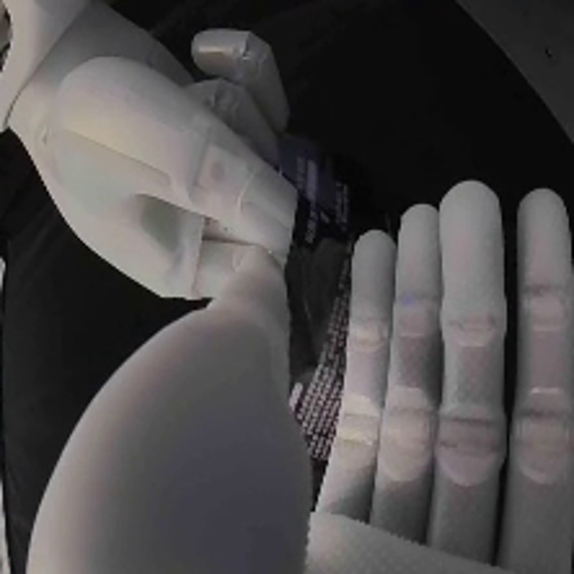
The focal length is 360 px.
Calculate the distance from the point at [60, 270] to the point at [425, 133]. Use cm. about 109.1 cm
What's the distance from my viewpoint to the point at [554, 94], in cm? about 21.2 cm
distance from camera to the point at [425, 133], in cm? about 59.1 cm
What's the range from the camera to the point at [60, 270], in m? about 1.025 m
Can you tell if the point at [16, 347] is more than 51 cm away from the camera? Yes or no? yes
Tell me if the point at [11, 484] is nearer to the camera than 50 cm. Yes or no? no
